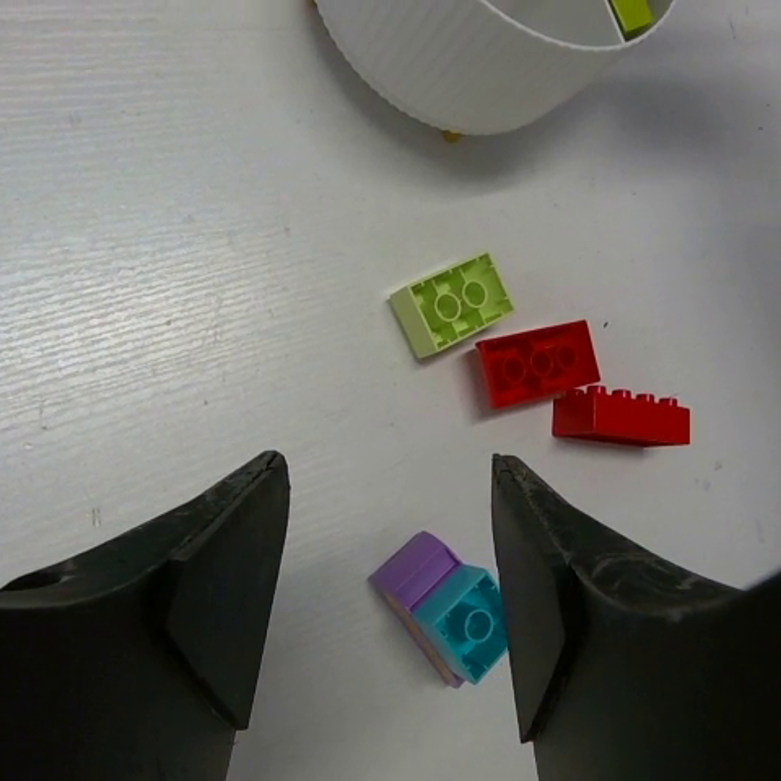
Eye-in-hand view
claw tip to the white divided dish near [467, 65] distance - 17.5 cm.
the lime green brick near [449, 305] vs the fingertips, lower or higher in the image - Higher.
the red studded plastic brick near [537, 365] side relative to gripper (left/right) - Right.
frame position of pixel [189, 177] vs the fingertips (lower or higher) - Higher.
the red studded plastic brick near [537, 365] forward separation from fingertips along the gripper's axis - 12.4 cm.
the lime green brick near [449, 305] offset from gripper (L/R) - Right: 2.2 cm.
